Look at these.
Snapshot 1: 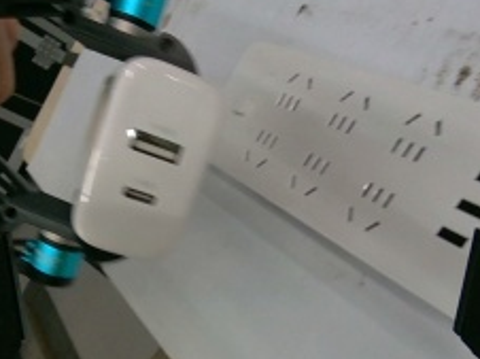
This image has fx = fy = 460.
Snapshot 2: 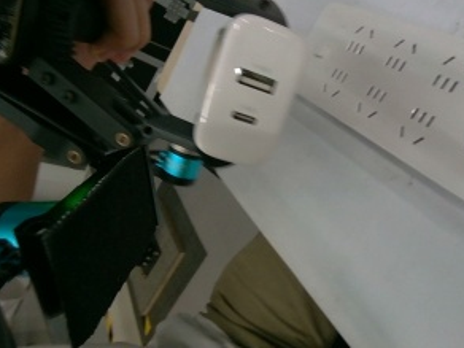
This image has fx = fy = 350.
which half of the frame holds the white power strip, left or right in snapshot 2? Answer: Right
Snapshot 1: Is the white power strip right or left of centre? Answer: Right
